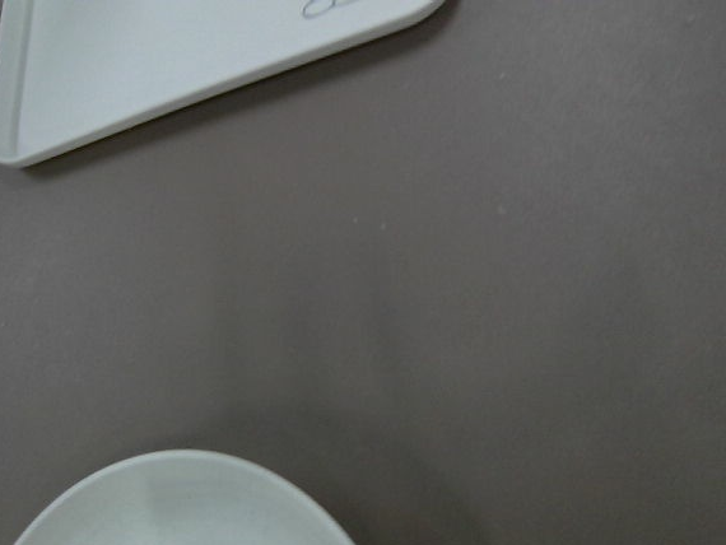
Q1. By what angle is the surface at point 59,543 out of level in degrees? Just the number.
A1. 36

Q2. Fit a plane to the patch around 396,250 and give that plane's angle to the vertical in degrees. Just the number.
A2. 90

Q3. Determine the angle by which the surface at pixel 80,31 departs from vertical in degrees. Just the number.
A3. 88

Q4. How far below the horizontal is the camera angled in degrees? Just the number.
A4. 63

